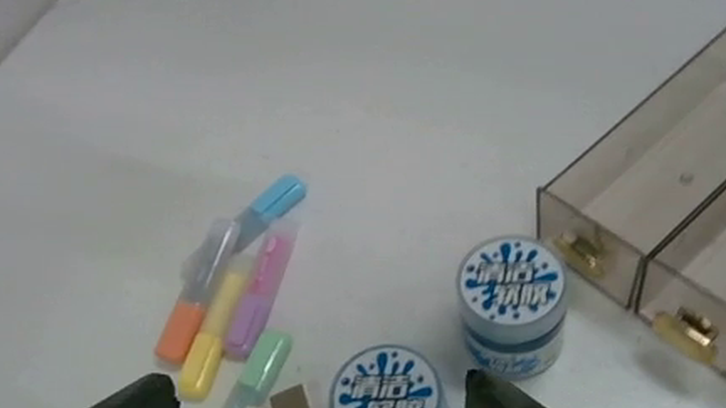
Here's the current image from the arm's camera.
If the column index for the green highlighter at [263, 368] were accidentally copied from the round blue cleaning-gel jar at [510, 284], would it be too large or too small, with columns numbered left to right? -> too large
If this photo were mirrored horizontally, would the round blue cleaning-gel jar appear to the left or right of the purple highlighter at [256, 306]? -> left
